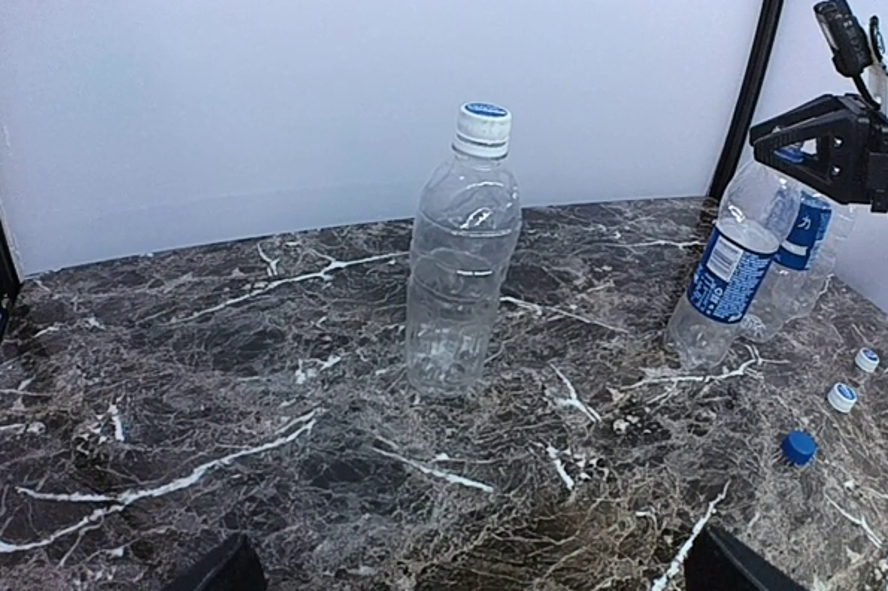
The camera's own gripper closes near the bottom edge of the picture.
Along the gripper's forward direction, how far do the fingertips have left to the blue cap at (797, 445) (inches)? 8.5 in.
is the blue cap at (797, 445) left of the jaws No.
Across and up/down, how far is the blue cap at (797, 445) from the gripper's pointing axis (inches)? 11.0 in right; 6.9 in down.
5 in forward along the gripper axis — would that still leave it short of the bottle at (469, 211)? Yes.
